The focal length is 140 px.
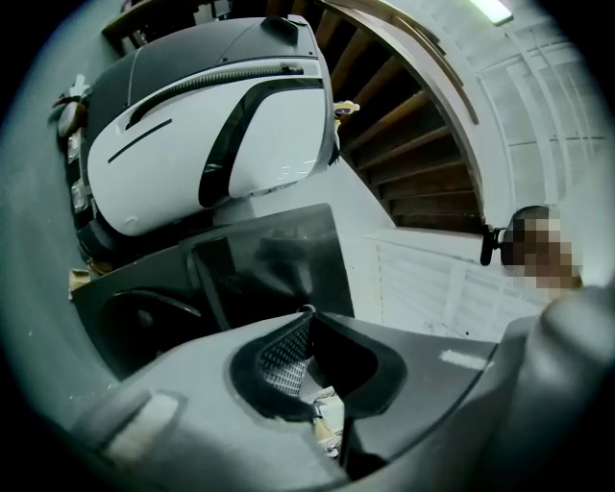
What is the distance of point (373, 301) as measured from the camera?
3282 mm

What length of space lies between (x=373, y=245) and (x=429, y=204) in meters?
1.71

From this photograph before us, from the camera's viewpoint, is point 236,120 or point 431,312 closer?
point 236,120

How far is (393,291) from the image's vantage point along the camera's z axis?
2.64 meters

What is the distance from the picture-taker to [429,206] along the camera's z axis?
1.34m

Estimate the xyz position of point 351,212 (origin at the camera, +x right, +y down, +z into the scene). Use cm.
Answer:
(55.0, -38.8, 187.0)

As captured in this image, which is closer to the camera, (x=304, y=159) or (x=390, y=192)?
(x=304, y=159)

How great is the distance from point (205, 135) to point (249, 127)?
0.12 m

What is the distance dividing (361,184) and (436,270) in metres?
1.60

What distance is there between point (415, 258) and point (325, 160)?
7.382 feet

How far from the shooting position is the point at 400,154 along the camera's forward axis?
1.19m

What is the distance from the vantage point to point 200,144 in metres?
0.27

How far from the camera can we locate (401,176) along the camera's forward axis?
1.28 m

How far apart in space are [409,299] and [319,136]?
288.5cm

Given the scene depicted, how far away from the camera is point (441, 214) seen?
4.006 feet

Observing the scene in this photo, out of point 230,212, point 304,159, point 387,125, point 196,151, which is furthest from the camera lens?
point 230,212

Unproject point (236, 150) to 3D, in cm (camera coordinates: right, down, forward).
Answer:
(-19.8, -24.9, 33.1)

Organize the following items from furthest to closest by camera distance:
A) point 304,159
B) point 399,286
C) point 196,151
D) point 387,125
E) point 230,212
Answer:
1. point 399,286
2. point 230,212
3. point 387,125
4. point 304,159
5. point 196,151

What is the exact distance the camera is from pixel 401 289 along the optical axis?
2408 millimetres

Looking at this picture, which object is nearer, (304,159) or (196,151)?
(196,151)

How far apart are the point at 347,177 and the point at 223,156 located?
1.69 m

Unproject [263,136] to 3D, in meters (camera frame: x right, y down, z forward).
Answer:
(-0.127, -0.289, 0.338)

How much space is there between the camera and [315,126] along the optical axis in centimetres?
36.4
